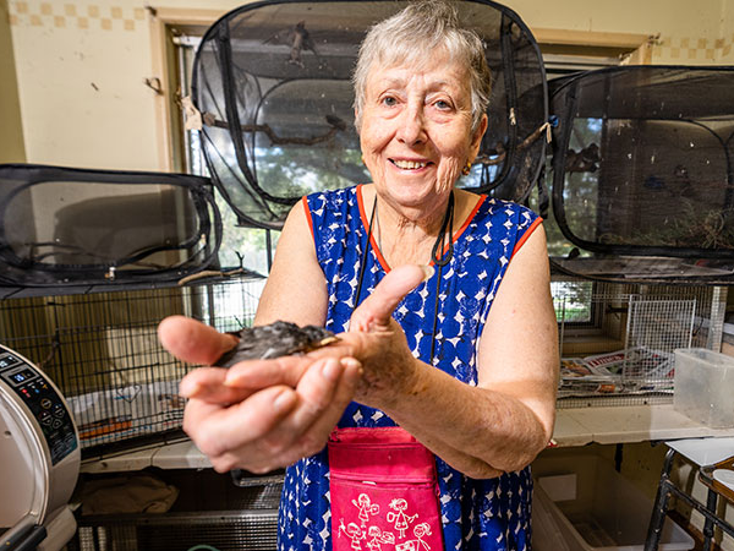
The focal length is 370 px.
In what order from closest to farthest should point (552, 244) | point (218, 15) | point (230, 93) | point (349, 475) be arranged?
point (349, 475)
point (230, 93)
point (218, 15)
point (552, 244)

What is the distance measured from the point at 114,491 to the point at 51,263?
0.85m

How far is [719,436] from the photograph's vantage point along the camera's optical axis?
1.26m

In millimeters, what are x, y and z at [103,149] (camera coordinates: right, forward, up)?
(-1074, 1483, 510)

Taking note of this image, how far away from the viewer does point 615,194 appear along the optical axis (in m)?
1.30

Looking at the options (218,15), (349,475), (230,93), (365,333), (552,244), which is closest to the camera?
(365,333)

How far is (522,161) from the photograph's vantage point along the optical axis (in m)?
1.28

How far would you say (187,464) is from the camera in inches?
45.0

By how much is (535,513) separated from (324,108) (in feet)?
5.38

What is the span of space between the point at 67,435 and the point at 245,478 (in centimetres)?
56

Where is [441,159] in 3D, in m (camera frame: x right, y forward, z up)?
(0.13, 0.64, 0.20)

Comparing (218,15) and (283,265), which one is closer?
(283,265)

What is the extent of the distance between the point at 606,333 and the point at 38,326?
2295 mm

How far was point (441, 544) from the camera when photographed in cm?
61

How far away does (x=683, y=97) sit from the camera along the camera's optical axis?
1231 millimetres

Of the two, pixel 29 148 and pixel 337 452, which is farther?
pixel 29 148

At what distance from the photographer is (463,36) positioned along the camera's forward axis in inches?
24.2

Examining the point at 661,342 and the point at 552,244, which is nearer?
the point at 661,342

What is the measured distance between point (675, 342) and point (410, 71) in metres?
1.50

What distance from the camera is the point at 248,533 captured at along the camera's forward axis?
124cm

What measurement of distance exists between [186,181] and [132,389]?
2.74ft

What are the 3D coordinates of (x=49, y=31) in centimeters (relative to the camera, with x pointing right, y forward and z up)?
(-122, 140, 94)

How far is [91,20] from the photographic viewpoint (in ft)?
4.65
